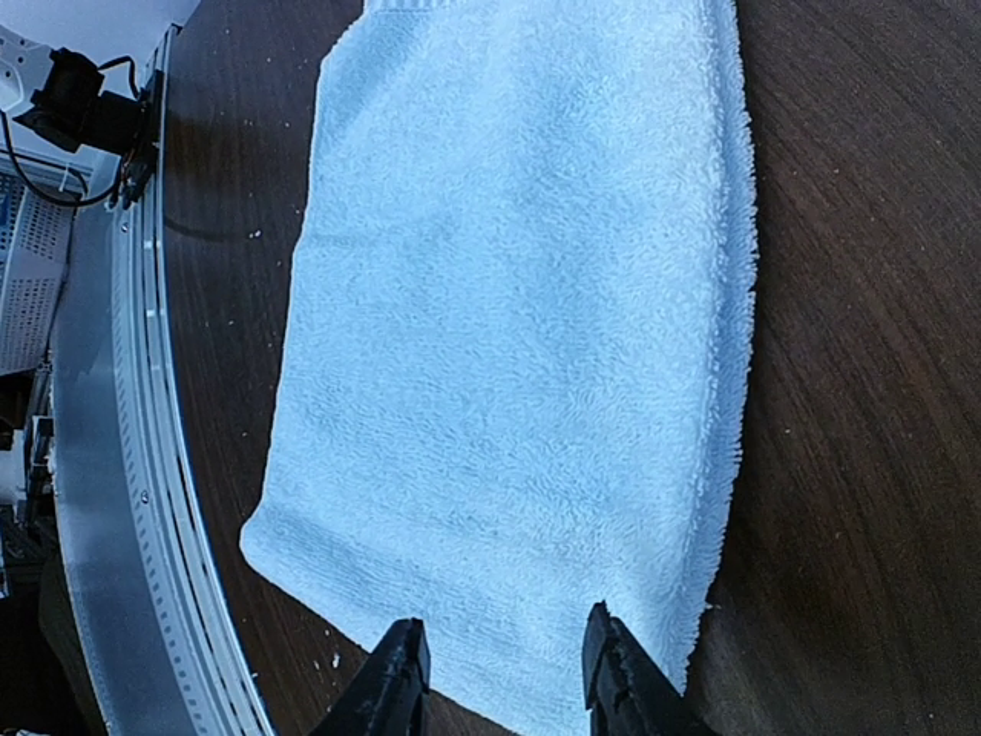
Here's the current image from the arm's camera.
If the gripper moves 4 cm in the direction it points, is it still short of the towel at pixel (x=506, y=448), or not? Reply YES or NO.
YES
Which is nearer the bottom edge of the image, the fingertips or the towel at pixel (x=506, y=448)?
the fingertips
